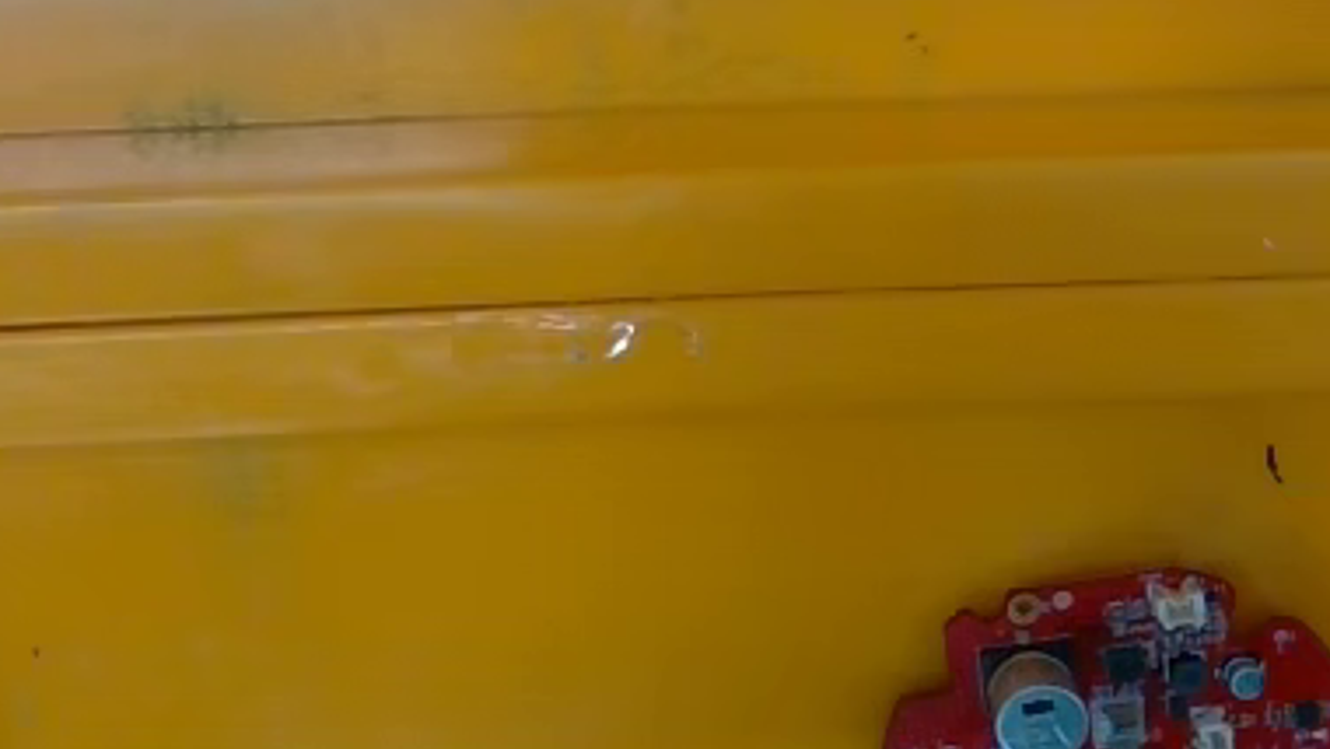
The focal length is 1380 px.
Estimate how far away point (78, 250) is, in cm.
16.5
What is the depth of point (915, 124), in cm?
21.8
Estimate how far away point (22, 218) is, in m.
0.163
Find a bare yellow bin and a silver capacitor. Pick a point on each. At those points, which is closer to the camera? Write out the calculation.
Bare yellow bin: at (428, 285), depth ≈ 16.9 cm
Silver capacitor: at (1034, 705), depth ≈ 24.2 cm
Compare the depths: 16.9 < 24.2
Closer to the camera: bare yellow bin
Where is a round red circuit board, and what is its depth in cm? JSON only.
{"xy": [1139, 743], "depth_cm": 25.5}
